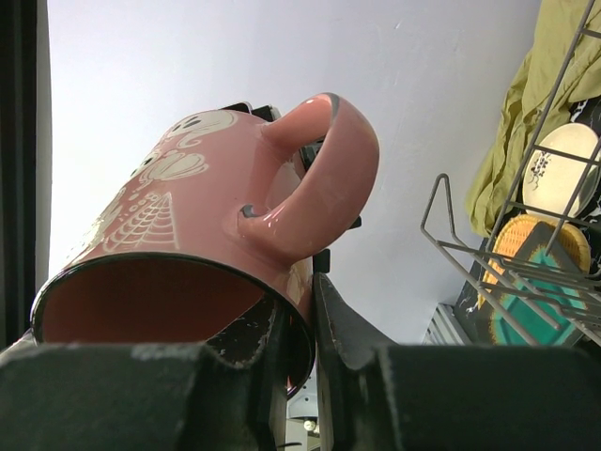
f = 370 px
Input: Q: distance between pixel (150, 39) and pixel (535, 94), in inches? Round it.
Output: 27 inches
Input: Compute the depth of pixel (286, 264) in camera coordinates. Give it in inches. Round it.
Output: 4 inches
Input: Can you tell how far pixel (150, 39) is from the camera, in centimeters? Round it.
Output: 69 centimeters
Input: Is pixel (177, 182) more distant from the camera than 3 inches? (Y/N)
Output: Y
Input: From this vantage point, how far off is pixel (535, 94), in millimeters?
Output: 607 millimeters
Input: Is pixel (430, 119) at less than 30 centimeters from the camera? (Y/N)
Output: N
